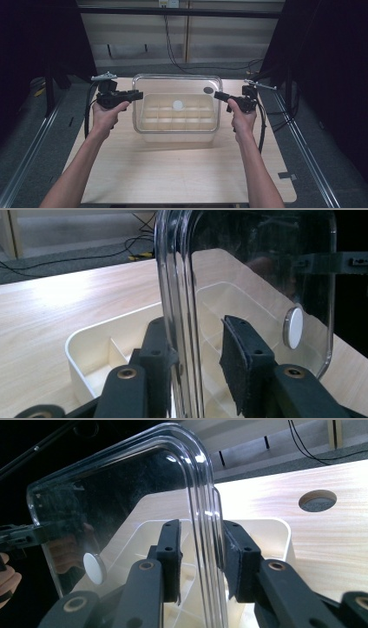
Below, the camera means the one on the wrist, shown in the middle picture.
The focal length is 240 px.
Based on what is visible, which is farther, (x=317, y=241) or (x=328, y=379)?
(x=328, y=379)

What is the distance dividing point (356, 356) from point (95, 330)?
1.791ft

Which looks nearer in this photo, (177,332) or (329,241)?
(177,332)

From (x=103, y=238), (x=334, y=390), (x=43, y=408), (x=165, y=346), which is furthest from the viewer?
(x=103, y=238)

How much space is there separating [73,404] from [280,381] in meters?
0.256

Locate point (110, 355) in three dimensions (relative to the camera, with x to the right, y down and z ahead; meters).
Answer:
(-0.093, 0.052, 0.290)

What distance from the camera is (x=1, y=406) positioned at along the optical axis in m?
0.230

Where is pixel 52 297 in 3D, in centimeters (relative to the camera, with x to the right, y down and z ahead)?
(-20.5, -2.6, 35.6)

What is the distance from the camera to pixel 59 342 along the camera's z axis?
30.4 cm

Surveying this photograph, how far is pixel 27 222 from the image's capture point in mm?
1543

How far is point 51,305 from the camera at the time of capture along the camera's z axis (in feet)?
1.129

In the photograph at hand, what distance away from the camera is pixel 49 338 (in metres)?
0.303

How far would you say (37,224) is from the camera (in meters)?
1.564

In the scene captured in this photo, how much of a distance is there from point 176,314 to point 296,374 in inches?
1.72

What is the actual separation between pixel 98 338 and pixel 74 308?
121mm

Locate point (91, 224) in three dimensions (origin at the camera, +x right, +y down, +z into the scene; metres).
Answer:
(-0.715, -0.692, 1.796)

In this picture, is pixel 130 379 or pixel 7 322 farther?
pixel 7 322

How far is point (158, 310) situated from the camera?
31.4 cm

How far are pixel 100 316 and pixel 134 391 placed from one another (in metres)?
0.322

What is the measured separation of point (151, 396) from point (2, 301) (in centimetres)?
35.1

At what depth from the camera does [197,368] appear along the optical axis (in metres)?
0.090

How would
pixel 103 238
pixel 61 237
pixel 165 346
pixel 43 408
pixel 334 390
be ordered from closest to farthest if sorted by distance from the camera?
pixel 43 408 < pixel 165 346 < pixel 334 390 < pixel 61 237 < pixel 103 238

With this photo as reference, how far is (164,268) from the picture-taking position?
85 millimetres
